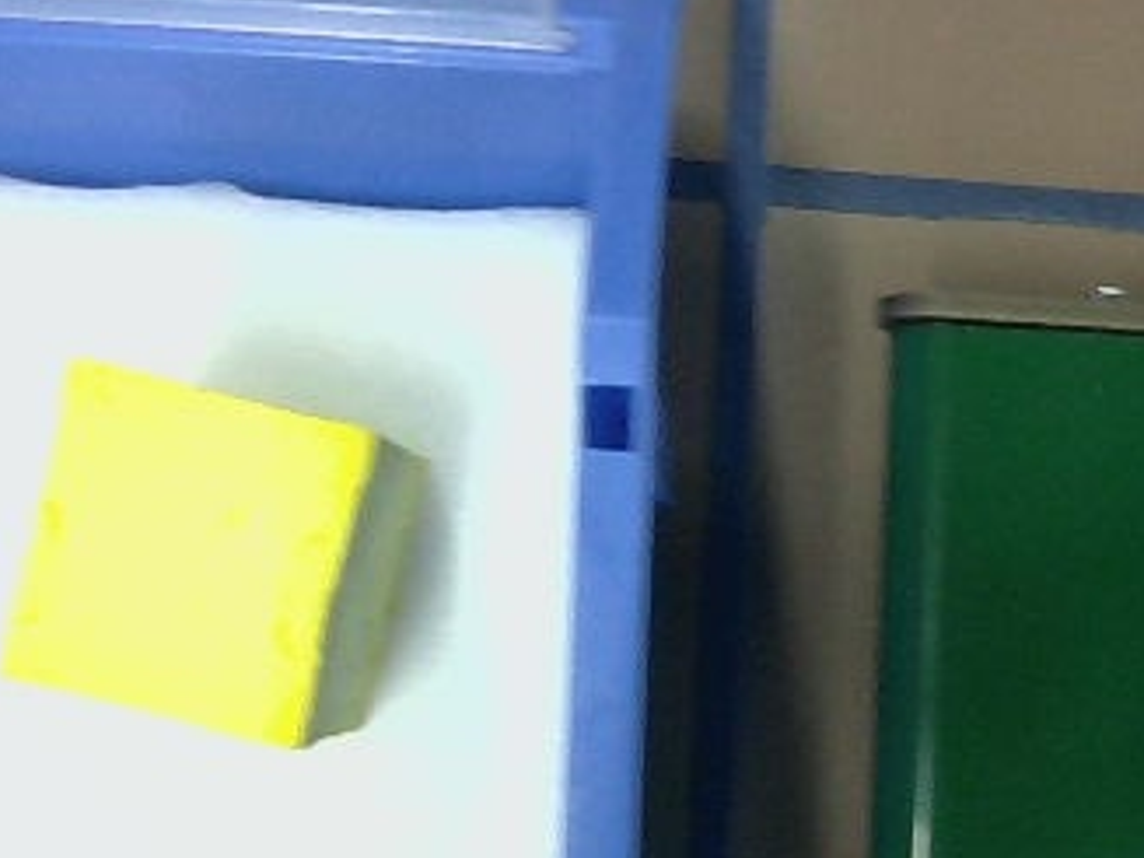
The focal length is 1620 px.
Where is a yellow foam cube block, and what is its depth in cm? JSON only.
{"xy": [201, 555], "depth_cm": 30.2}
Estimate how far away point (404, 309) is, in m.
0.362
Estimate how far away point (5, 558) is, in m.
0.361
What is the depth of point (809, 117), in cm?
39.2
